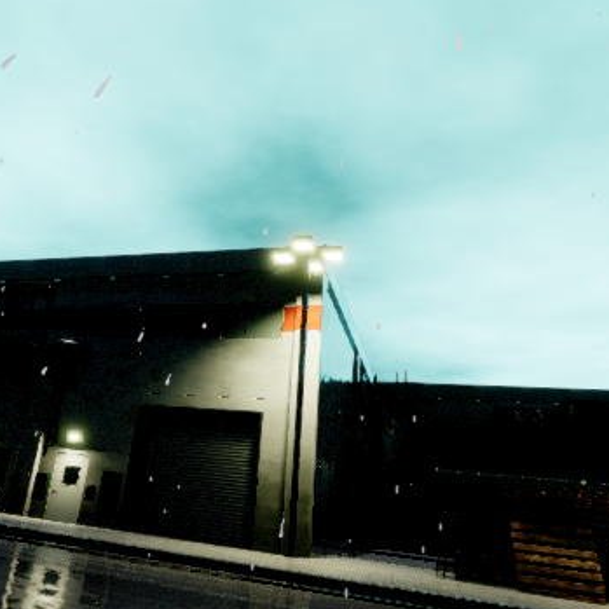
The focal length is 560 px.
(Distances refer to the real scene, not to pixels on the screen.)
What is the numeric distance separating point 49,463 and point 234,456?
7.60 m

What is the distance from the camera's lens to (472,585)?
16.1 meters

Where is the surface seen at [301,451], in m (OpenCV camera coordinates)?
(-0.33, 5.00, 19.38)

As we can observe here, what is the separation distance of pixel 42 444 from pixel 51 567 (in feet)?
43.4

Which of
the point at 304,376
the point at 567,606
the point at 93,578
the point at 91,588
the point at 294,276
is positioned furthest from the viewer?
the point at 294,276

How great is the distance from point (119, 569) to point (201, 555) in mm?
2590

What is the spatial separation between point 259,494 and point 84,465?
7084 millimetres

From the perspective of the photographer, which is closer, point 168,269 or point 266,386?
point 266,386

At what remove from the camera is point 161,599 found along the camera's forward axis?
8.17m

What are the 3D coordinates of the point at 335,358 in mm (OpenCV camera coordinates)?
(1117, 2467, 25541)

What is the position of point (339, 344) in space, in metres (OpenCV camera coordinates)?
(1.33, 1.93, 26.66)

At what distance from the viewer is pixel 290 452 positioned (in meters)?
19.4

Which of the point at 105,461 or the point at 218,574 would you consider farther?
the point at 105,461

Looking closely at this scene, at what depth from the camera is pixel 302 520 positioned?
1859 cm

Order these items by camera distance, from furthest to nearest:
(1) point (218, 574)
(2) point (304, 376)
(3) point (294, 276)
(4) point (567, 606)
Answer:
(3) point (294, 276) → (2) point (304, 376) → (4) point (567, 606) → (1) point (218, 574)

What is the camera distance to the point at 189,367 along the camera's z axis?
2145cm

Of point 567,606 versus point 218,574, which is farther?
point 567,606

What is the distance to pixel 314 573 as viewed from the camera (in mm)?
12960

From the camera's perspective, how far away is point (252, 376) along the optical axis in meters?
20.9

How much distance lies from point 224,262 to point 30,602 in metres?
16.9

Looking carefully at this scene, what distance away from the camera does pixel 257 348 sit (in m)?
21.2

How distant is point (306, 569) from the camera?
1357 centimetres

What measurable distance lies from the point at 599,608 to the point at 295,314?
1172 cm
